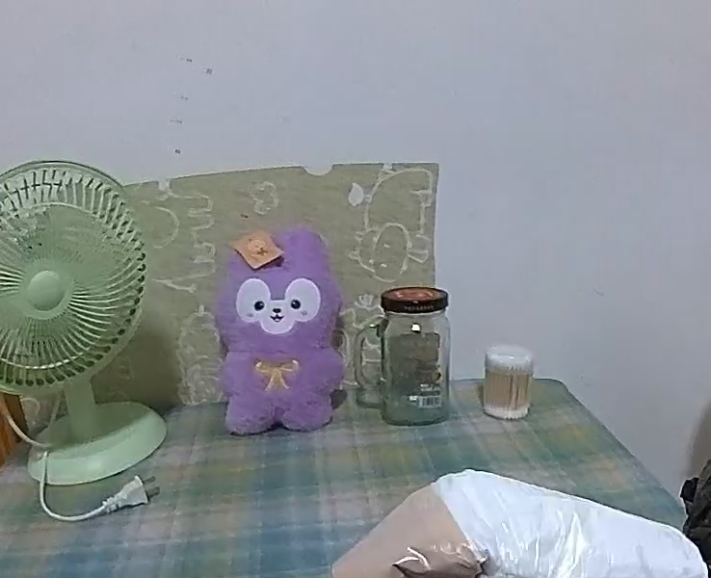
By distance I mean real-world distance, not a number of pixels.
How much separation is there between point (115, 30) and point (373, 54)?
0.308 metres

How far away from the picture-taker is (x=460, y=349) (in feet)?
2.461

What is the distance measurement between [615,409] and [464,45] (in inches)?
21.49

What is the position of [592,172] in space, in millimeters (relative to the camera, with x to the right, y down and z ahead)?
(291, -163, 716)

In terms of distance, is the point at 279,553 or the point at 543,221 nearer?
the point at 279,553

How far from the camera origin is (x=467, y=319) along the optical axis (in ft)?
2.444

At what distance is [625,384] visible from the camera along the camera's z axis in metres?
0.782

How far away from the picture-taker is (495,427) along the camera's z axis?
618 mm

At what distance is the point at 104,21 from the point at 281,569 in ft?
2.096

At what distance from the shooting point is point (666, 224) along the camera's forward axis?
0.736m

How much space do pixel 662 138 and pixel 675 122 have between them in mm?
33

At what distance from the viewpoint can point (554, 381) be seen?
74.8 cm

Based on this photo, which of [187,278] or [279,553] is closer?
[279,553]

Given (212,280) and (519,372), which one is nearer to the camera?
(519,372)

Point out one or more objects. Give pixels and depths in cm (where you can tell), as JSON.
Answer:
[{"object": "purple plush toy", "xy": [277, 337], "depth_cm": 62.6}, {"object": "green desk fan", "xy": [46, 313], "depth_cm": 47.8}, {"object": "bench", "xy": [273, 515], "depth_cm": 47.7}, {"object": "cotton swab tub", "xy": [509, 380], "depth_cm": 63.3}, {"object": "glass jar", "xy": [414, 356]}]

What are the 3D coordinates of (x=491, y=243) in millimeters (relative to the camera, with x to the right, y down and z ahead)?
(165, -60, 727)

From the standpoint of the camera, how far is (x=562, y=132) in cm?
70.3

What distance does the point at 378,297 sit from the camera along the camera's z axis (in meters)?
0.730
